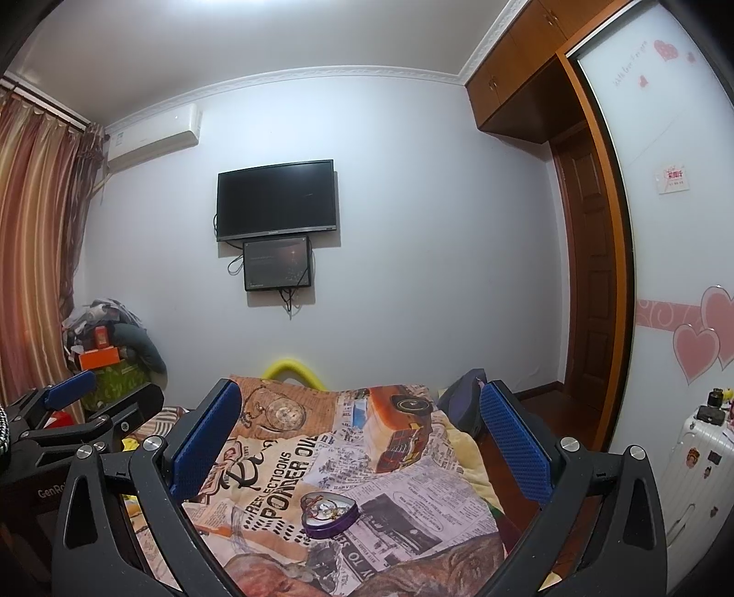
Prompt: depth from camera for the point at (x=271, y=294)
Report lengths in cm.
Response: The point at (x=271, y=294) lies at roughly 163.4 cm from the camera.

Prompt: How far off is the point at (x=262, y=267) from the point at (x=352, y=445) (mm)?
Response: In the real scene, the point at (x=352, y=445) and the point at (x=262, y=267) are separated by 1182 mm, point to point.

